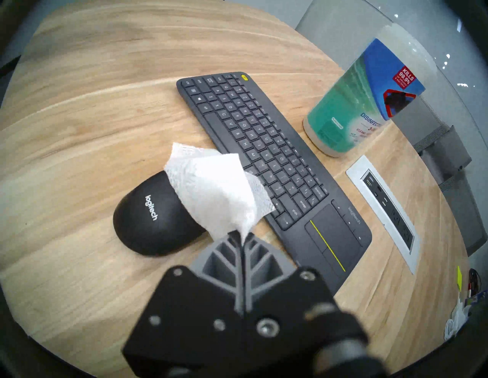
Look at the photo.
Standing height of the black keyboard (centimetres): 2.2
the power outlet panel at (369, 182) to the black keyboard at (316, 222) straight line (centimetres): 21.4
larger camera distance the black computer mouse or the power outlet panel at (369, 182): power outlet panel
